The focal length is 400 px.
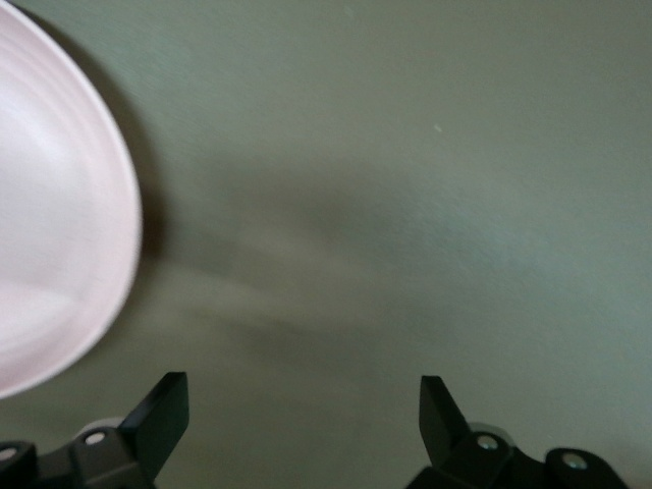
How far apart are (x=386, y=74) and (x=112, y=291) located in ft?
0.592

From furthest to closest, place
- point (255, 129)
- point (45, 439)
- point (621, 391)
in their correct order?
point (621, 391) > point (45, 439) > point (255, 129)

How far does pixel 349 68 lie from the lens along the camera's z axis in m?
0.209

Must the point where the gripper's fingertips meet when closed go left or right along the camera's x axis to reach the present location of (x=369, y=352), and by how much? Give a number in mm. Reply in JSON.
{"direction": "right", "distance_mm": 36}

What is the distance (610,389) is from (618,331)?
0.161 ft

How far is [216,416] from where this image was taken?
244 millimetres

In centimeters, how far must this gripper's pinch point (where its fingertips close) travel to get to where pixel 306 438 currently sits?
11.5

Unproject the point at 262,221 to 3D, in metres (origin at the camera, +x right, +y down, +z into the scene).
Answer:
(-0.037, -0.015, 0.220)

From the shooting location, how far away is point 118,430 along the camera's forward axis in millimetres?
114

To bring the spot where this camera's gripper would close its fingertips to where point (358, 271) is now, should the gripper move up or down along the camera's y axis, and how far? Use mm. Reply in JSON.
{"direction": "up", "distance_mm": 49}

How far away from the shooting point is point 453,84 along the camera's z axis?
22.0cm

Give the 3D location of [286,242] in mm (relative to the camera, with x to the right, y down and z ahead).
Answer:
(-24, -3, 226)

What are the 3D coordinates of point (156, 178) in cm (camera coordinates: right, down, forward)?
(-8.9, -3.6, 20.4)

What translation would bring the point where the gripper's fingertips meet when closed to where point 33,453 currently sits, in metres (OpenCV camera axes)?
(-0.066, -0.010, -0.063)

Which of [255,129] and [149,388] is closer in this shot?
[255,129]

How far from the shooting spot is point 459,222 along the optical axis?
242mm

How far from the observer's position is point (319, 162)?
218 mm

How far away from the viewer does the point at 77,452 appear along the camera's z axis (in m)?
0.099

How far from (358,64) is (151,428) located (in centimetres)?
19.0

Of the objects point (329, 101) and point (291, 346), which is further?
point (291, 346)

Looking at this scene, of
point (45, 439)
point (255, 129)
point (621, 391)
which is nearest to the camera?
point (255, 129)

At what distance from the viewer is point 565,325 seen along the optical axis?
0.908 feet

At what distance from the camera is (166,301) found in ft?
0.725

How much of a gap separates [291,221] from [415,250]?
0.077 metres

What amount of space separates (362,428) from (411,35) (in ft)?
0.800

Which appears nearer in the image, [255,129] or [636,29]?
[255,129]

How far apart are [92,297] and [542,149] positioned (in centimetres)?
26.8
